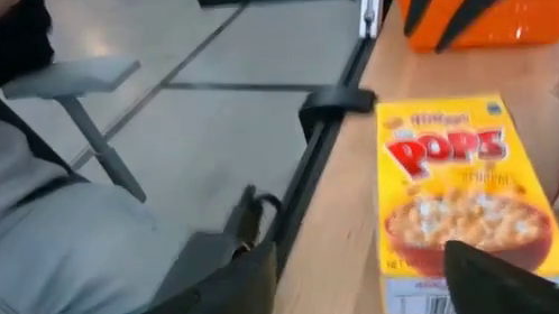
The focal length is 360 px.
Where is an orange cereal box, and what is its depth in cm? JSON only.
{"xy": [460, 192], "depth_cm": 16.1}
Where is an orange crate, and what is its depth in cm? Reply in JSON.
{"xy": [528, 18], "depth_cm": 29.4}
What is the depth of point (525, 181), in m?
0.16
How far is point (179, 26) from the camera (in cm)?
276.9
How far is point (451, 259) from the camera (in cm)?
10.1
